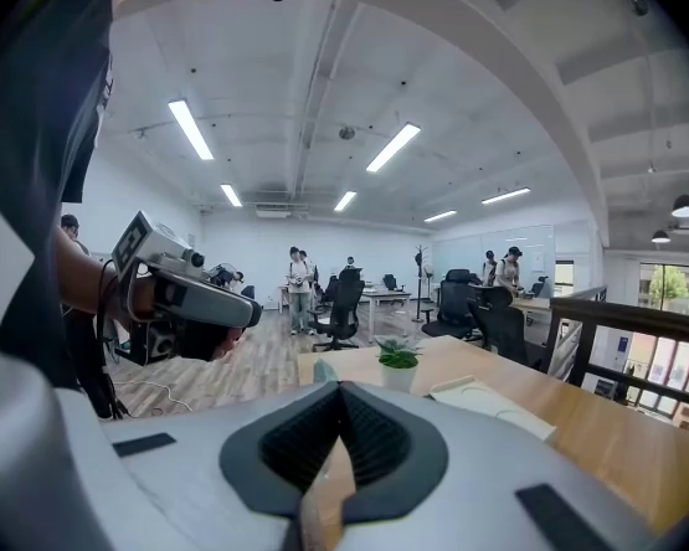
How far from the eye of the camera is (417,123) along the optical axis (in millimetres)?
2720

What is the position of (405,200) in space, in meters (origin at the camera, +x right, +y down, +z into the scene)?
(2.030, -2.524, 5.945)

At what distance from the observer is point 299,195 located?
5.16 metres

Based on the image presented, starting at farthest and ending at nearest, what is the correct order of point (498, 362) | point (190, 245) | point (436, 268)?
point (436, 268) > point (190, 245) > point (498, 362)

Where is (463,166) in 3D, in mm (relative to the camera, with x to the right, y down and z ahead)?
(2945, -2727, 3908)

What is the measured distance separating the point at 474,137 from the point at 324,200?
405.7 centimetres

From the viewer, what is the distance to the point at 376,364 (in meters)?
0.66

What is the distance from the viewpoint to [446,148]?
3.34 metres

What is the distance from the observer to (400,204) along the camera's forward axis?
19.617 ft

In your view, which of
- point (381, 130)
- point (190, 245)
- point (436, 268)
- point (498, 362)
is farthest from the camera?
point (436, 268)

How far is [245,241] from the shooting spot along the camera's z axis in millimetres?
5026

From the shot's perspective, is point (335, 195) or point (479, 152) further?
point (335, 195)

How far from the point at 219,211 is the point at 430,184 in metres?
6.21

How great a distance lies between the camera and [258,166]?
3635 millimetres

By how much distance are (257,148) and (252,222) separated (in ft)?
8.12

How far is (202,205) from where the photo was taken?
432.1 centimetres

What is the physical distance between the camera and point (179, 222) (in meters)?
3.58

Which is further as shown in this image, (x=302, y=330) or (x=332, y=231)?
(x=332, y=231)

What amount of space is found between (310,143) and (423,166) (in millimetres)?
2765

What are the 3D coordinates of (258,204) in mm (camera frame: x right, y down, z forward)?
(-2335, -1994, 4742)

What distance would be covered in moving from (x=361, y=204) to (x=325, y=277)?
8.409ft

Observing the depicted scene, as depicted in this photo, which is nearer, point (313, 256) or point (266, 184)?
point (266, 184)

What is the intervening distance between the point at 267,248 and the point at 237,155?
2632 millimetres
